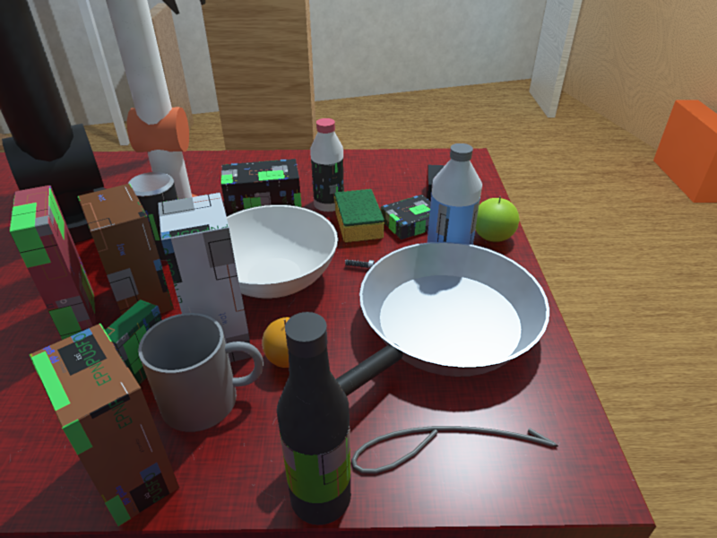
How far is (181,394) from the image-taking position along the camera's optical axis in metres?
0.55

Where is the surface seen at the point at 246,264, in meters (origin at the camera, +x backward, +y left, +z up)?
(-0.813, 0.170, 0.007)

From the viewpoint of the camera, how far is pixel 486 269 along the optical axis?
77.5 centimetres

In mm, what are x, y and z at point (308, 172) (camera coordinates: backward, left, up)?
(-1052, 97, 188)

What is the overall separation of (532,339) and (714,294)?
6.411ft

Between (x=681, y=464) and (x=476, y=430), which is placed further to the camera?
(x=681, y=464)

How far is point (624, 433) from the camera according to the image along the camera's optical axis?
1661 mm

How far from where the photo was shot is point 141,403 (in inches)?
17.75

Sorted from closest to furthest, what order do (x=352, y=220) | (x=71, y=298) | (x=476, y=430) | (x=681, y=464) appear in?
1. (x=476, y=430)
2. (x=71, y=298)
3. (x=352, y=220)
4. (x=681, y=464)

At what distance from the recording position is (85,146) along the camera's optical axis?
0.82 m

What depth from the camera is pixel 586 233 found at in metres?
2.51

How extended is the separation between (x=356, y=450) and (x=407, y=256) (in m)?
0.30

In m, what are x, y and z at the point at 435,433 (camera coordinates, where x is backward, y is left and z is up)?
(-0.581, -0.083, -0.177)

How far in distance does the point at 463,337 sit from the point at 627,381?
4.585 ft

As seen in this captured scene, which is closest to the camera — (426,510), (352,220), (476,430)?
(426,510)

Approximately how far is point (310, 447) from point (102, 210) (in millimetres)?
417

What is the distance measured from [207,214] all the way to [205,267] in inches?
2.21

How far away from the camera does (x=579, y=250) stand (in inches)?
94.69

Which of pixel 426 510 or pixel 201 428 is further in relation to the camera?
pixel 201 428

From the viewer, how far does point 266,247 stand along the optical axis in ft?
2.75

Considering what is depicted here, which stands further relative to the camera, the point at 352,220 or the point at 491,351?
the point at 352,220

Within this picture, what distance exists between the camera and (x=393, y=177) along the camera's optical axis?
103.7cm

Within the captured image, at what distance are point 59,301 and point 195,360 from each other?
7.32 inches
